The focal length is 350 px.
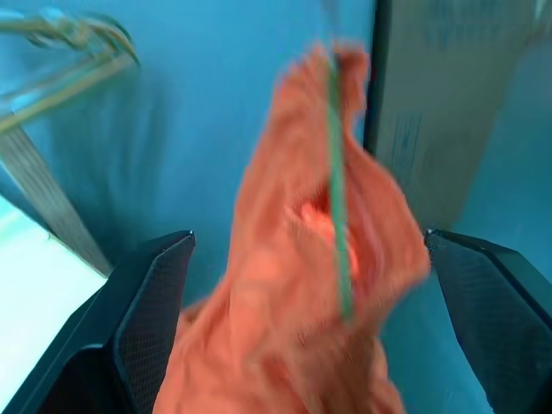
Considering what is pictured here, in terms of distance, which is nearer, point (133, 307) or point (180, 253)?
point (133, 307)

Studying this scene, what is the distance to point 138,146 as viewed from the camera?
58.8 centimetres

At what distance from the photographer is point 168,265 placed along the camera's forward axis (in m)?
0.09

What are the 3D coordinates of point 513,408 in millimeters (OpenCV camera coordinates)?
(48, 41, 69)

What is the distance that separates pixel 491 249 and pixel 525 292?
0.02 metres

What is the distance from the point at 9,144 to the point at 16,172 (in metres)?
0.05

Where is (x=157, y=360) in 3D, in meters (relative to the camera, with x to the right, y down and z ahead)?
(-0.027, 0.034, 0.076)

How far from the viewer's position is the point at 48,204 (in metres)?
0.52

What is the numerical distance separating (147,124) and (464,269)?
0.56 metres

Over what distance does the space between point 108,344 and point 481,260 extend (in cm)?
8.1

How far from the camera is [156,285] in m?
0.08

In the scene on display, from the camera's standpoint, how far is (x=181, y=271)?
0.316 ft

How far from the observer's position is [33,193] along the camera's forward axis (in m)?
0.49

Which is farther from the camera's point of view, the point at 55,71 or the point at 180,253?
the point at 55,71

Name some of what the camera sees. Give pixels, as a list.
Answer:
- thin green wire (339, 217)

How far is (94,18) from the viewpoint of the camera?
0.40 m

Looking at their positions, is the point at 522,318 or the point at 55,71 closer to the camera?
the point at 522,318

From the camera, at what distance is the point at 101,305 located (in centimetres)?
6.6
